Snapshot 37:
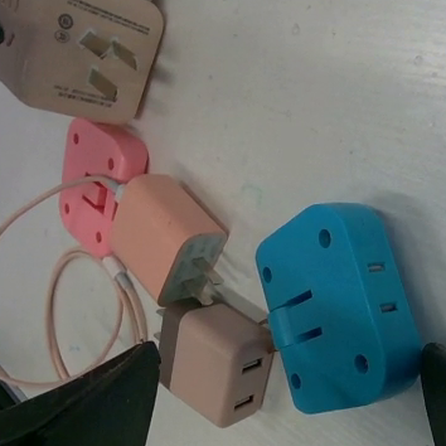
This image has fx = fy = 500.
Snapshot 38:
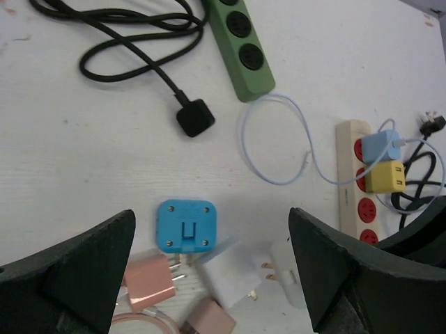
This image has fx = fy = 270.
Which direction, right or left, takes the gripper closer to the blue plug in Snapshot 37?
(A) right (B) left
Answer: A
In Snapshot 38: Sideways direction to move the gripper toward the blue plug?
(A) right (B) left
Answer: A
